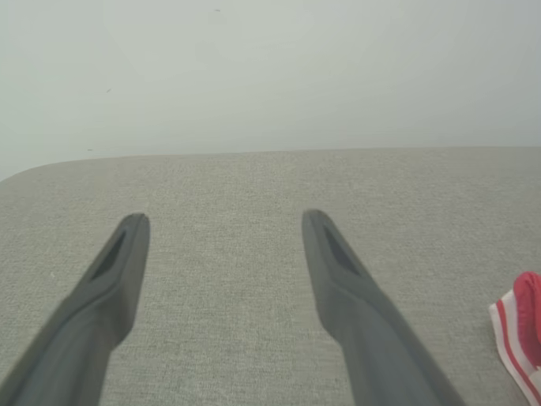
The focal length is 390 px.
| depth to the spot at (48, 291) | 281 mm |
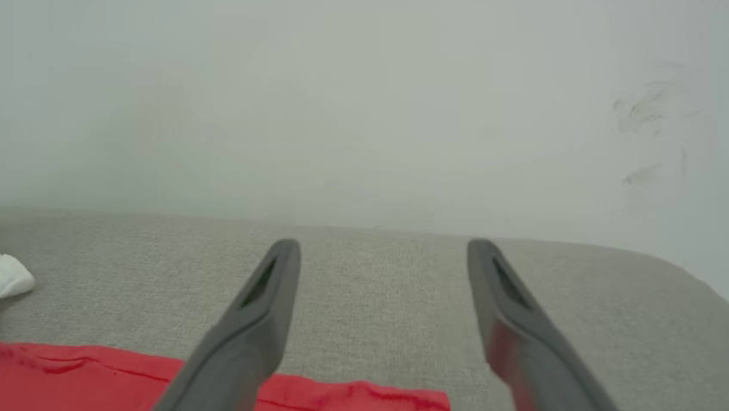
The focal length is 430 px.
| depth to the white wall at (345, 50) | 526 mm |
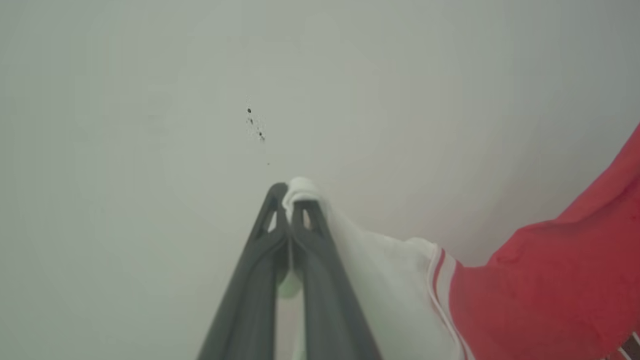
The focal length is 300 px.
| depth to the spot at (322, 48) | 379 mm |
